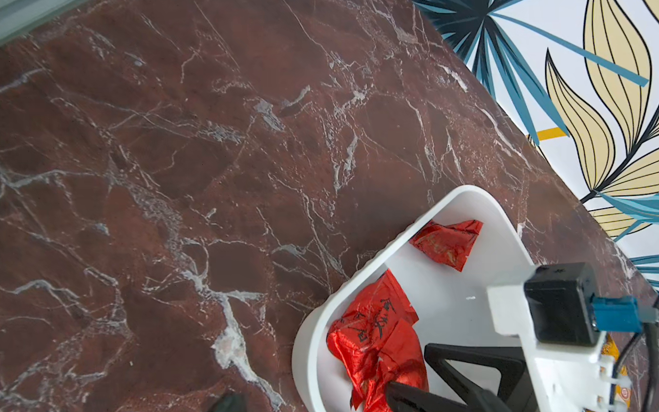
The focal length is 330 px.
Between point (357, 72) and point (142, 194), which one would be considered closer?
point (142, 194)

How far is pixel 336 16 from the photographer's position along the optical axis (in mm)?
377

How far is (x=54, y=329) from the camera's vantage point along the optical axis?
0.650ft

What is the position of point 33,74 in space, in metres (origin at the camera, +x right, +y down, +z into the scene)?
(-0.189, -0.079, 0.231)

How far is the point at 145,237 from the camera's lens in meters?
0.231

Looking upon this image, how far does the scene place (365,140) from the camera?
1.124ft

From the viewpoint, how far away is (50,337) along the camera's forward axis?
0.644 feet

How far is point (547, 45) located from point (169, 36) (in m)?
0.455

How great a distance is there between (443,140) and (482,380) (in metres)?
0.256

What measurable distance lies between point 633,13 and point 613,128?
15.3cm

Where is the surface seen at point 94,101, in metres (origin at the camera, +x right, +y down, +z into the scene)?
(-0.160, -0.067, 0.242)

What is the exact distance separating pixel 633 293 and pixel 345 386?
58.1 cm

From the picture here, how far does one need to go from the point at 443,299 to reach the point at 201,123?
27.1 cm

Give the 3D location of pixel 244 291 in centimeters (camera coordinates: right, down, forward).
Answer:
(-6.2, 6.0, 24.8)

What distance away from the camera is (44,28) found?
0.793ft

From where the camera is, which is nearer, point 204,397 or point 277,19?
point 204,397

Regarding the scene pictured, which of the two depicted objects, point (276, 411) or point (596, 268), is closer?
point (276, 411)

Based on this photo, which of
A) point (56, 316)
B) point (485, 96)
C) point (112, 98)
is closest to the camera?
point (56, 316)

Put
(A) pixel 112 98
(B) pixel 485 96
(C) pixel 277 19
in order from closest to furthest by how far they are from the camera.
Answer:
(A) pixel 112 98
(C) pixel 277 19
(B) pixel 485 96

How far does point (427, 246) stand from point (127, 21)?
301mm

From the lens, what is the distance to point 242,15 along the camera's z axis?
31.8 cm

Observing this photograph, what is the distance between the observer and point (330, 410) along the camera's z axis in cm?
24.8

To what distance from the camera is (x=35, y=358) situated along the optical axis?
0.191 metres
